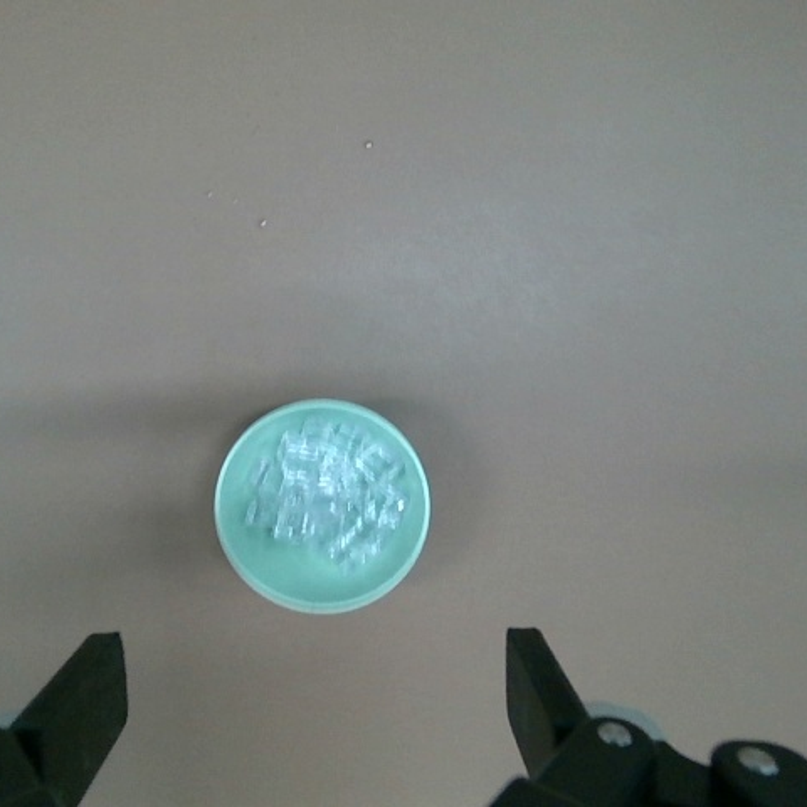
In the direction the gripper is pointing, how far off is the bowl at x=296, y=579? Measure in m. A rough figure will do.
0.26 meters
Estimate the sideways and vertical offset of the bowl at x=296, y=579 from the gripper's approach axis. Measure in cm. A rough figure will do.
3 centimeters to the left, then 9 centimeters down
